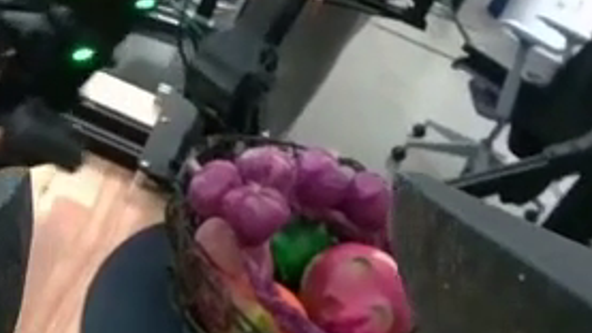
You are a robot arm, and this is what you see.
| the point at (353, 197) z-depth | 629 mm |
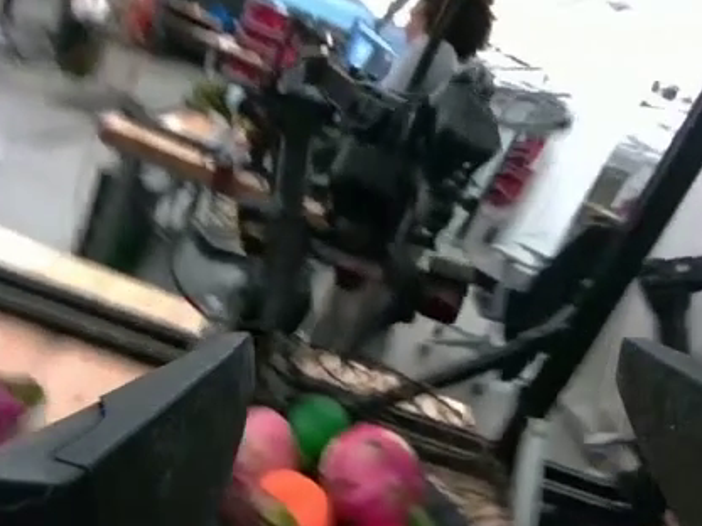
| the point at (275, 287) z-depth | 620 mm |
